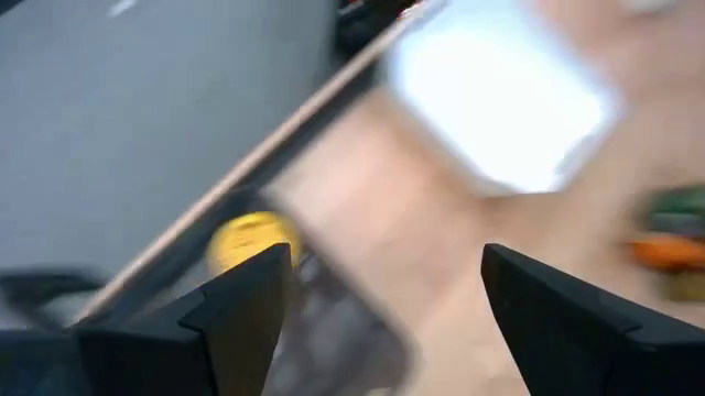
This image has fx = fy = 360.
The left/right displacement of the yellow lid relative to the tool tip is 7.3 centimetres to the left.
Only counting the approach direction, the yellow lid is forward of the fingertip plane by 11.4 centimetres.
